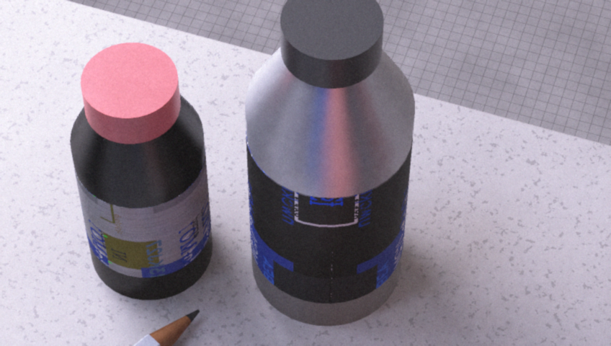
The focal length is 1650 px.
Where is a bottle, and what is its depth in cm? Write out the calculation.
Position in the image: (328, 163)
Opposite edges: (247, 163), (410, 163)
Span in pixels = 410 − 247 = 163 px
True span ≈ 5.1 cm
Depth = focal length × true span ÷ span in pixels = 1650 × 5.1 ÷ 163 = 51.6 cm
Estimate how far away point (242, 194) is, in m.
0.60
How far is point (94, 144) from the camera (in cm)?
51.6
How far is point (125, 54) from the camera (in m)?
0.51
